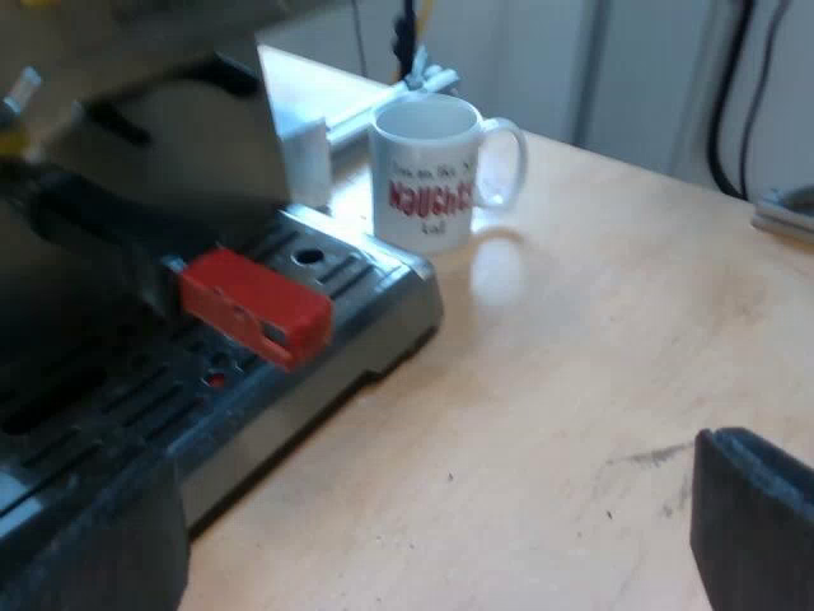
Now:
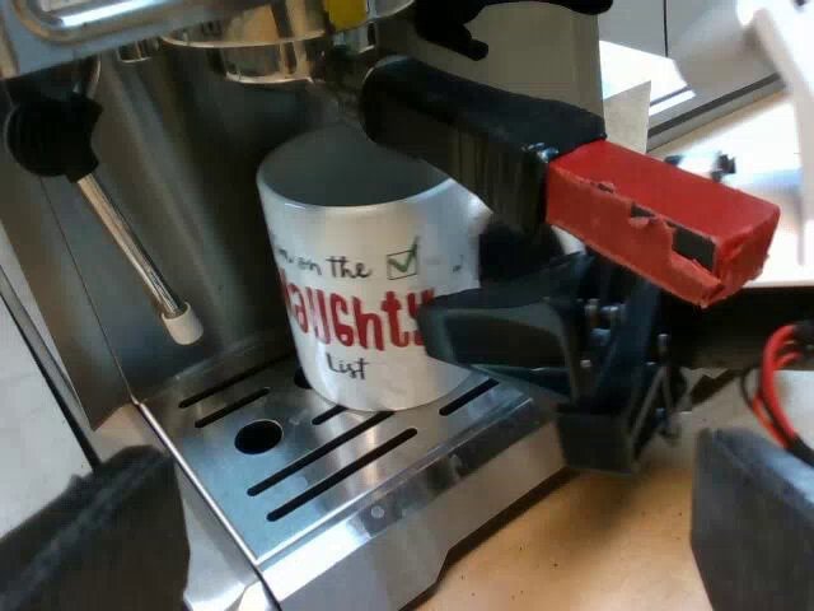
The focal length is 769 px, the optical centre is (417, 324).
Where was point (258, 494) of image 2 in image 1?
out of view
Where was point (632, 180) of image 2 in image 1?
[236, 283]
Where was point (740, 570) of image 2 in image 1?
on the gripper
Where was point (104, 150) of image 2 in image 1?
out of view
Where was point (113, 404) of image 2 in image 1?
out of view
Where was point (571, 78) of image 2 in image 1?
[245, 131]
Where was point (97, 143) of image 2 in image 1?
out of view
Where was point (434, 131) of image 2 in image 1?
[91, 241]
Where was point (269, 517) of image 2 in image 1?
out of view
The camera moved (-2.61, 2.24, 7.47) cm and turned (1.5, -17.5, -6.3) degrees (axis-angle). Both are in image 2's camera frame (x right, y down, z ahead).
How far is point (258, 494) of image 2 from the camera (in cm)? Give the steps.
Match in image 1: out of view, so can't triangulate
Depth by eye ≈ 28.9 cm
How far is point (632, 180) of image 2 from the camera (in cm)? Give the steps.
Match in image 1: (236, 283)
Lens distortion: small
Without the rotation = (236, 283) rotated by (-1.5, 17.5, 6.3) degrees = (478, 298)
Shift in x = 478 − 632 = -154 px
Pixels from centre = 478 − 417 = 61 px
Depth = (focal length × move right − pixels from centre × move ahead) ÷ shift = (769 × (-2.61) − 61 × 7.47) ÷ (-154) = (-2007.09 − 455.67) ÷ (-154) = -2462.76 ÷ (-154) = 16.0 cm
